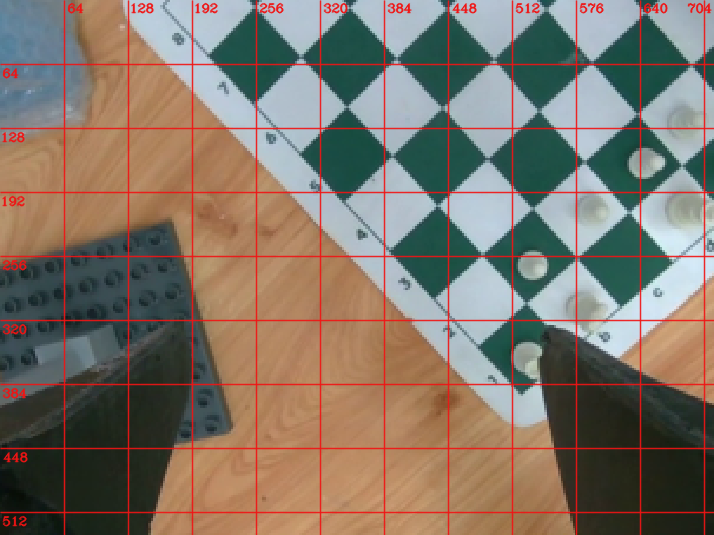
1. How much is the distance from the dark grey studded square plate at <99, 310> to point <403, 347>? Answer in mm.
175mm
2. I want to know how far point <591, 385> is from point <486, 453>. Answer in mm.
259mm
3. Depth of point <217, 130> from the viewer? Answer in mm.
346mm
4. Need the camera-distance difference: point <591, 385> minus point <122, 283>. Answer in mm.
-239mm
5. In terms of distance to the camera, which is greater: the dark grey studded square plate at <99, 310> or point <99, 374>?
the dark grey studded square plate at <99, 310>
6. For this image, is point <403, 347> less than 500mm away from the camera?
yes
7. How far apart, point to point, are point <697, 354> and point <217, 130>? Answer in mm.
298mm
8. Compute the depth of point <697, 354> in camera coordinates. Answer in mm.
338mm
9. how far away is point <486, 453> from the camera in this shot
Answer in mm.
356mm
